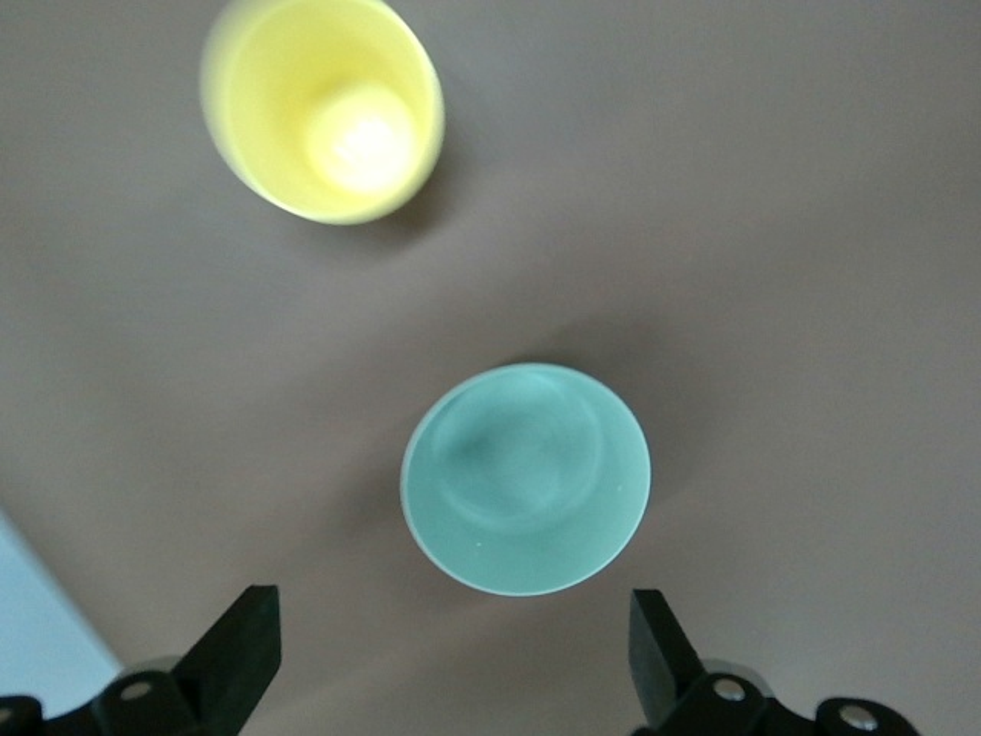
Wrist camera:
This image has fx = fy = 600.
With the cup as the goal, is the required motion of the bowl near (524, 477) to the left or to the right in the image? Left
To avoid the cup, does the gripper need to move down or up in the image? Down
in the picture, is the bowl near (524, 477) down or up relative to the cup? Down
